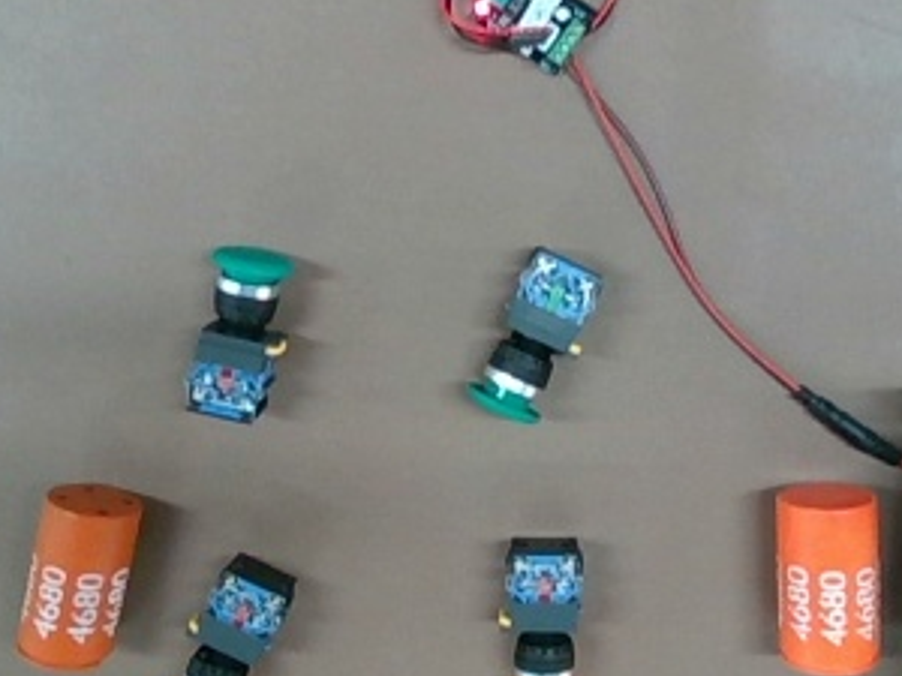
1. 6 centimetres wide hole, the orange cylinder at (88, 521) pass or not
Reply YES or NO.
YES
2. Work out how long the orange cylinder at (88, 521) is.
8.8 centimetres
